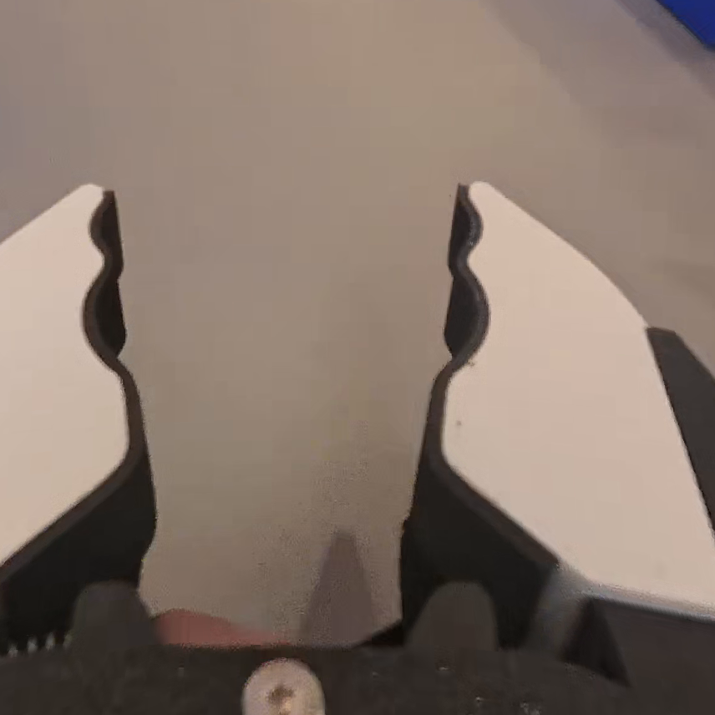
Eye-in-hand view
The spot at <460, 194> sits 119 mm from the camera.
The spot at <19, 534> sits 66 mm from the camera.
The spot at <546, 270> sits 103 mm from the camera.
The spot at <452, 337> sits 110 mm from the camera.
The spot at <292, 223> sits 241 mm from the camera.
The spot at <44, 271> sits 94 mm from the camera.
